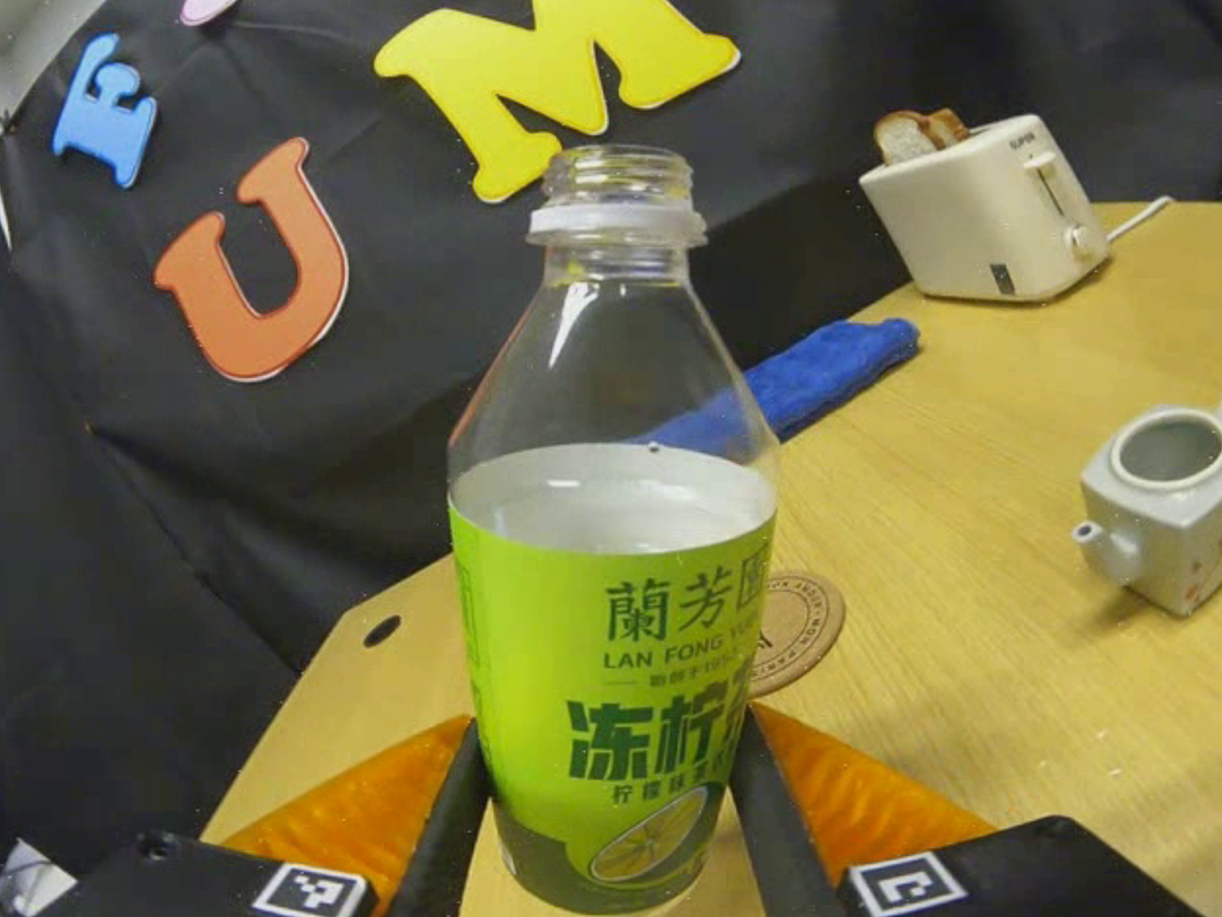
- Looking at the bottle at <613, 530>, how wide is it? Give it in cm.
- Around 5.5 centimetres across.
- Range to the bottle at <613, 530>? Give it in cm.
- About 9.4 centimetres.
